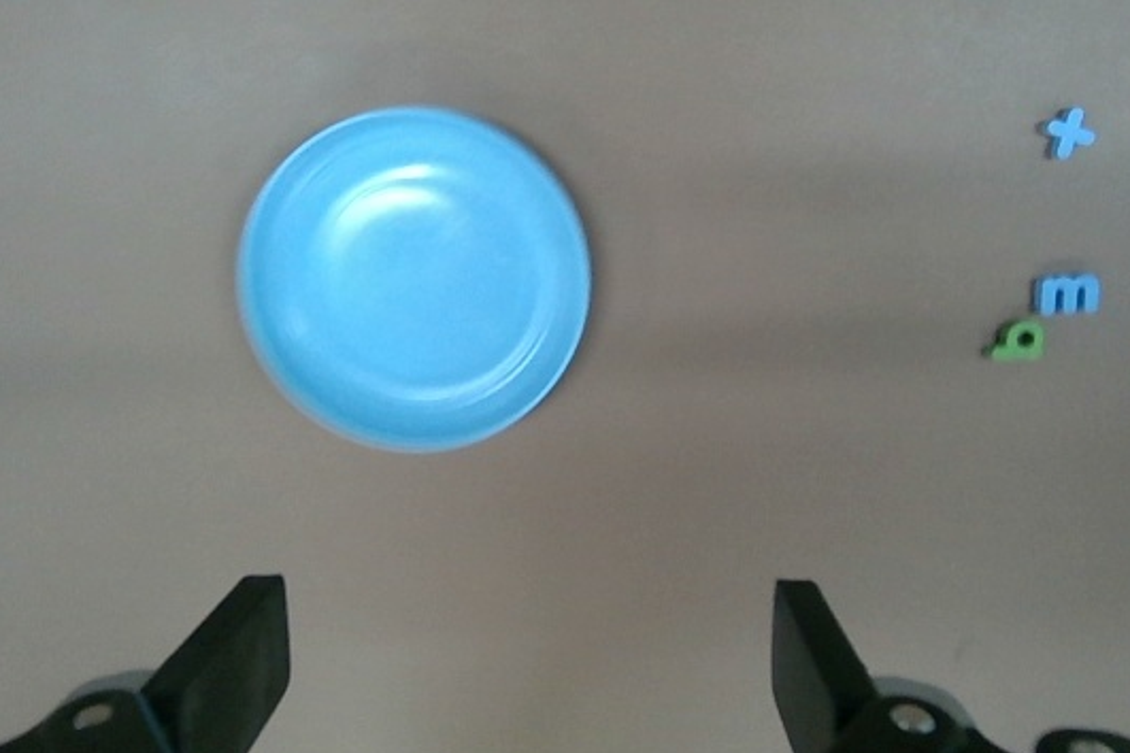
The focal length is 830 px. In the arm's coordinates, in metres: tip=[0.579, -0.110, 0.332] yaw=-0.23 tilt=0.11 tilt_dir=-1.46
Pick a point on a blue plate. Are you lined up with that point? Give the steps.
Blue plate: at (416, 252)
Where the gripper would land: (543, 311)
Error right in the image ≈ -0.074 m
Error up in the image ≈ 0.037 m
Image right, in the arm's axes = (cos(yaw), sin(yaw)) = (cos(-0.23), sin(-0.23)) = (0.974, -0.228)
Image up, in the arm's axes = (-sin(yaw), cos(yaw)) = (0.228, 0.974)
Move = error right × image right + error up × image up = -0.074 × (0.974, -0.228) + 0.037 × (0.228, 0.974) = (-0.064, 0.053) m
Target = tip + move = (0.579, -0.110) + (-0.064, 0.053) = (0.515, -0.057) m
Length of the move = √((-0.064)² + 0.053²) = 0.083 m
Lined up (within 0.02 m)? 0.083 ≥ 0.02, so no
